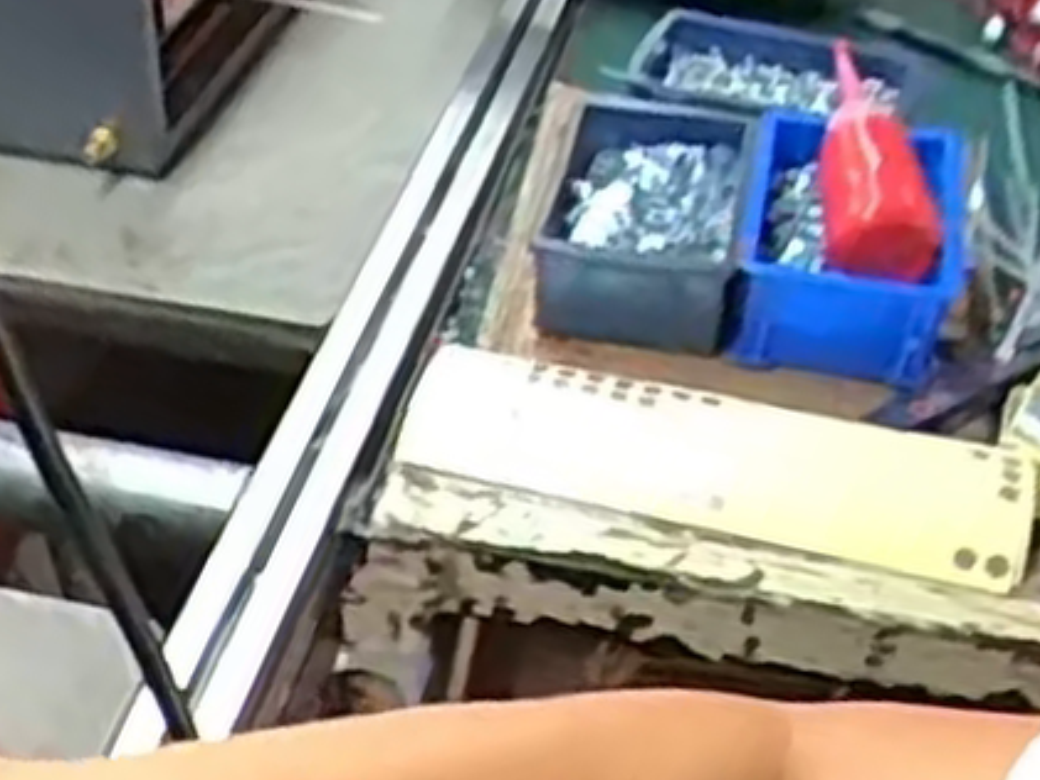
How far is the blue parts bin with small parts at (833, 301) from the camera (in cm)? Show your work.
Edge pixels: (921, 128), (890, 387)
Real span ≈ 12.5 cm
Apparent span = √((921 − 890)² + (387 − 128)²) = 261 px
Focal length ≈ 1710 px
Distance = focal length × real span ÷ apparent span = 1710 × 12.5 ÷ 261 = 81.9 cm
